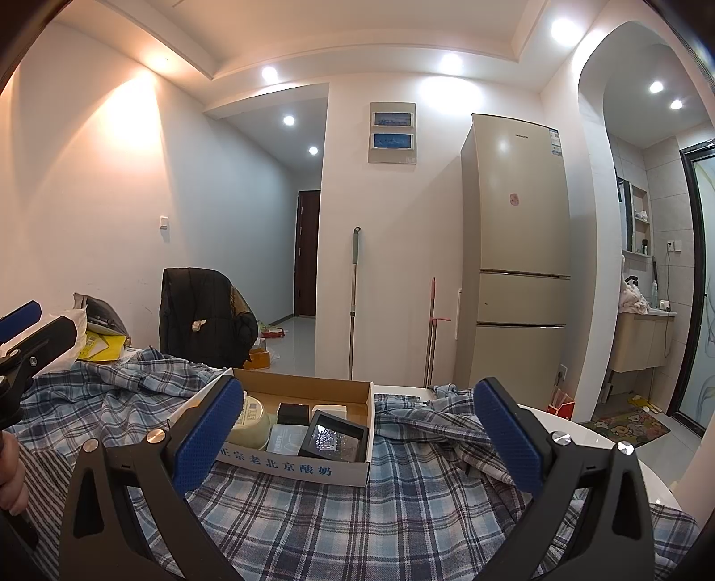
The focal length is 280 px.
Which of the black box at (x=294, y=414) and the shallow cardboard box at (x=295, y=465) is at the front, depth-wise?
Closer: the shallow cardboard box

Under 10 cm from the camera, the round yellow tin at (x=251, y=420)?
No

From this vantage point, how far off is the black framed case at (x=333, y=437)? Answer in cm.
The camera is 28.9 cm from the black framed case at (x=333, y=437).

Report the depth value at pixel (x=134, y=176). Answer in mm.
I'd estimate 1321 mm.

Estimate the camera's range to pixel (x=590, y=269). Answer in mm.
I'd say 1136 mm.

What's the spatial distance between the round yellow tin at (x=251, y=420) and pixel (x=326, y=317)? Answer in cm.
approx 156.8 cm

